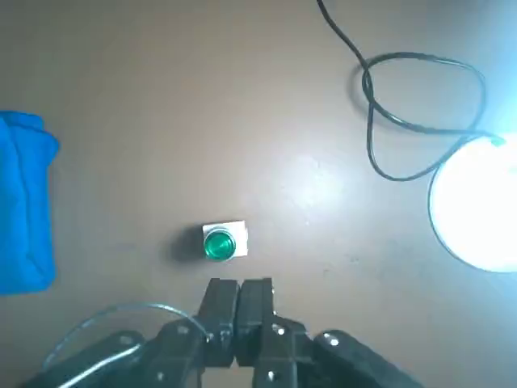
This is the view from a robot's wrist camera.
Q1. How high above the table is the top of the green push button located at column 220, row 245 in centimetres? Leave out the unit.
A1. 7.7

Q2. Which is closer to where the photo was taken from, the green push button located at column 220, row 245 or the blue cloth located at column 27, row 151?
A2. green push button

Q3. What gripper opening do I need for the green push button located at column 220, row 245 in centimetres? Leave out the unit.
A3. 2.4

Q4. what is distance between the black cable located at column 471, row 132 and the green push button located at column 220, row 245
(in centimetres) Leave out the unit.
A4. 27.8

